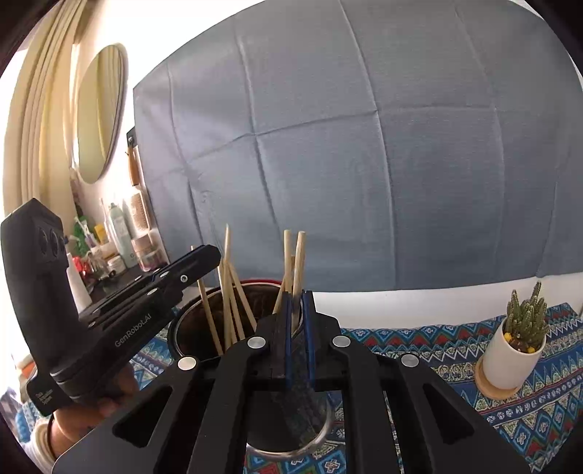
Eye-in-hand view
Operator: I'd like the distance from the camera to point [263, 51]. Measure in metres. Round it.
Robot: I'd say 0.29 m.
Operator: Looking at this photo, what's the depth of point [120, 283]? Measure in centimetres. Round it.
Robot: Maybe 50 cm.
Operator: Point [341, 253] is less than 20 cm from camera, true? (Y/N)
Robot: N
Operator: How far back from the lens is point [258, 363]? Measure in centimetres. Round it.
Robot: About 7 cm from the camera.
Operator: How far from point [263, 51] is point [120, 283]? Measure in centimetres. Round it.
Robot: My estimate is 66 cm.
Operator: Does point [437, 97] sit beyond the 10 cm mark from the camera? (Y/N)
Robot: Y
